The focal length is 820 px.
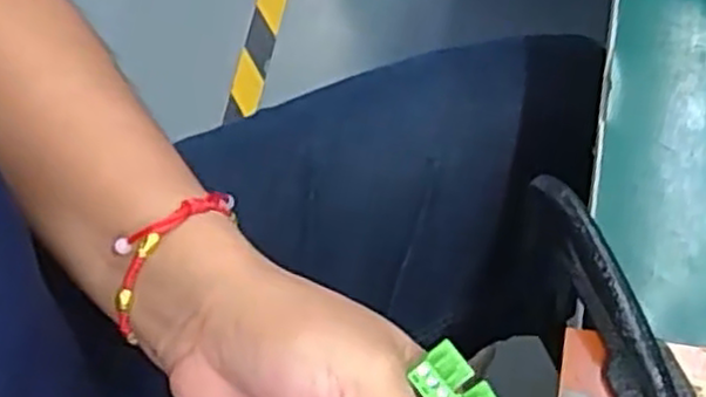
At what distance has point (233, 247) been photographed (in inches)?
12.11

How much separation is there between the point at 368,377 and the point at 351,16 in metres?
1.10

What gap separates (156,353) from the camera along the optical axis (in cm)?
31.0

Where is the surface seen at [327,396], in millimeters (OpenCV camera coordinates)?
(-8, 63, 264)

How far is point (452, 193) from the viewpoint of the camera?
18.76 inches

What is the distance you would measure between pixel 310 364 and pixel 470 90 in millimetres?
280

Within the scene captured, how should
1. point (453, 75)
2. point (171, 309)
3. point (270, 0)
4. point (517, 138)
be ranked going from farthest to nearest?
point (270, 0)
point (453, 75)
point (517, 138)
point (171, 309)

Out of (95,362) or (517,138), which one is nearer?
(95,362)

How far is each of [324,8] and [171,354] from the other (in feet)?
3.52

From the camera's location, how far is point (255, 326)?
28.0 cm

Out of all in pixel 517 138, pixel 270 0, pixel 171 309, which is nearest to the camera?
pixel 171 309

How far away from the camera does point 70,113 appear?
334 millimetres

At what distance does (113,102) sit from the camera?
34.3cm

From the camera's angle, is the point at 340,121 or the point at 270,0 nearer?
the point at 340,121

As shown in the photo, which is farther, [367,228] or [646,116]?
[367,228]

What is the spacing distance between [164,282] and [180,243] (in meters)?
0.01

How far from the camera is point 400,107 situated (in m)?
0.50

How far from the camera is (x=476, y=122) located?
48.0cm

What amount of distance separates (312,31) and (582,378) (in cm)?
109.6

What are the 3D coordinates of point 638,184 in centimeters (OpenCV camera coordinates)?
(11.1, -0.5, 30.9)

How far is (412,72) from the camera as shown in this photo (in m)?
0.53

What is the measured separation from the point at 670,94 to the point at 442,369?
0.15 meters

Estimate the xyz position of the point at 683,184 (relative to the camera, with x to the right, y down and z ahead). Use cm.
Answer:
(12.7, -0.5, 30.5)
